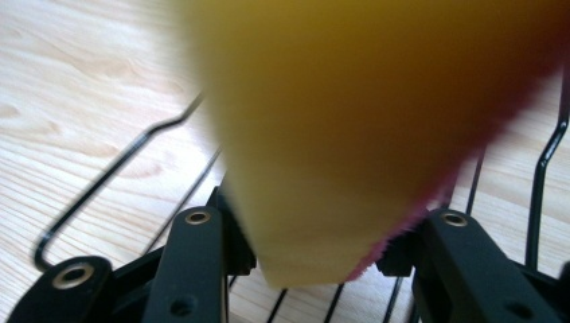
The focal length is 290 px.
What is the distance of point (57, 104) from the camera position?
200mm

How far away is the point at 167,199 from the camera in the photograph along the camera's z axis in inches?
6.34

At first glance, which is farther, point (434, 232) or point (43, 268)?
point (43, 268)

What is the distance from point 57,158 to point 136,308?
0.163m

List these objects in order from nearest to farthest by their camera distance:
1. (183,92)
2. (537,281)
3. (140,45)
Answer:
(537,281), (183,92), (140,45)

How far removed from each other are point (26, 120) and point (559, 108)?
0.347m

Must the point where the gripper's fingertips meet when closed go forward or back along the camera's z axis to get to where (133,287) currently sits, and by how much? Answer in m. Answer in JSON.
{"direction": "back", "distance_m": 0.048}

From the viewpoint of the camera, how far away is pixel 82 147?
0.592 feet

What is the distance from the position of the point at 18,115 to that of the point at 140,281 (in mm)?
205

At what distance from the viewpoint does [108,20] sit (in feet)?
0.816

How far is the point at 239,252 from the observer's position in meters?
0.080

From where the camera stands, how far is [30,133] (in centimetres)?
18.7

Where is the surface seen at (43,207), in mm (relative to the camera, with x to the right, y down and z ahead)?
(-133, 26, 160)

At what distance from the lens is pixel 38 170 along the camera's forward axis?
6.81 inches

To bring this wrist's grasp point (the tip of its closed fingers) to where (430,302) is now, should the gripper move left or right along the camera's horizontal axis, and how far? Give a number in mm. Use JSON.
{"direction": "right", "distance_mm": 25}

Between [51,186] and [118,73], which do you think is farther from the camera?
[118,73]

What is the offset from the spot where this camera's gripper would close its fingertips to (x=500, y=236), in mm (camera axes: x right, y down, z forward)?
(100, 31, 33)

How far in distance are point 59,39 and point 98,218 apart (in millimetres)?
174

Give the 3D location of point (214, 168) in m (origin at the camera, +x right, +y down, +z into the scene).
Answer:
(-0.041, 0.004, 0.171)

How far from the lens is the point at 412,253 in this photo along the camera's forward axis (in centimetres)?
7.9

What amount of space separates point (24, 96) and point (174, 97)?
0.108 m

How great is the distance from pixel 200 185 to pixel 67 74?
0.480 ft

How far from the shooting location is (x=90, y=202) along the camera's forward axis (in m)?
0.161

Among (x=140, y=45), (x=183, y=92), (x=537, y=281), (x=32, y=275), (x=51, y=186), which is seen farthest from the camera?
(x=140, y=45)

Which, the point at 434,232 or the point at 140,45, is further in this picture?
the point at 140,45

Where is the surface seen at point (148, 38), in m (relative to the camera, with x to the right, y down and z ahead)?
(-0.110, -0.099, 0.235)

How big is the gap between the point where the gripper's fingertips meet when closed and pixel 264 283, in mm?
59
